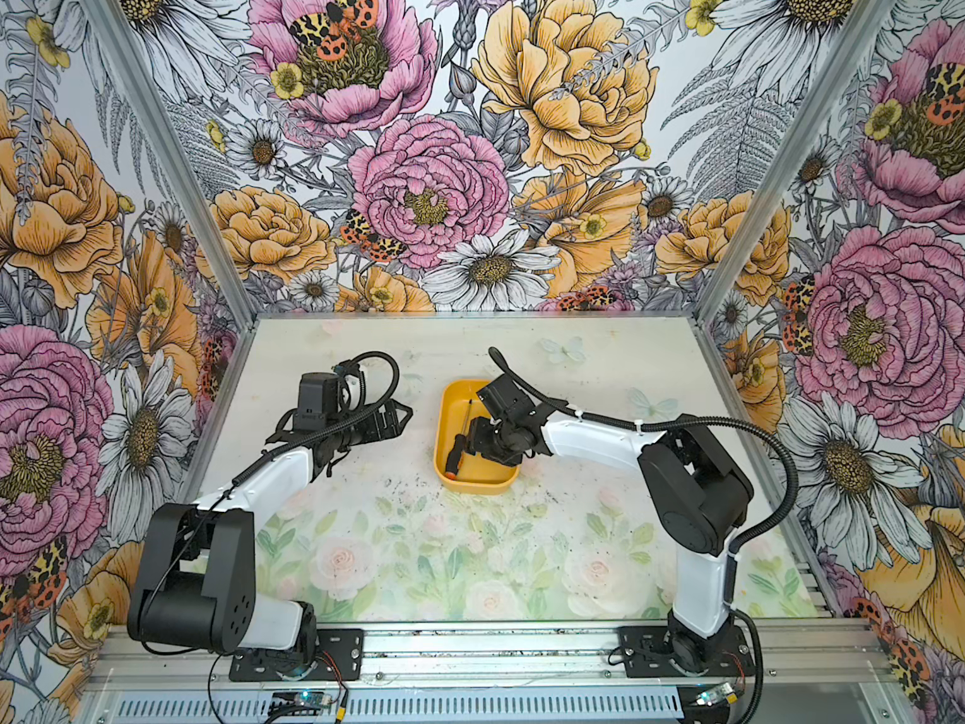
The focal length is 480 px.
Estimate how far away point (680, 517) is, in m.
0.521
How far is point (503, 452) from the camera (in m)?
0.821
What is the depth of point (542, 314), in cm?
129.5
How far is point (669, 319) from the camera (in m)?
1.260
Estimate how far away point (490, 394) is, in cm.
78.3
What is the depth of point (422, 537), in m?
0.875
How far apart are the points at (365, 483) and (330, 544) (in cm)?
12.8
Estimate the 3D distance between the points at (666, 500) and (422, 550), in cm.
48.6
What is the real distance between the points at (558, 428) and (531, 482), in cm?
31.6
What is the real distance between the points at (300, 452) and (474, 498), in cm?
41.1
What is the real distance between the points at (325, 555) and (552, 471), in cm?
45.6
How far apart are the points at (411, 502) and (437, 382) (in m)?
0.293
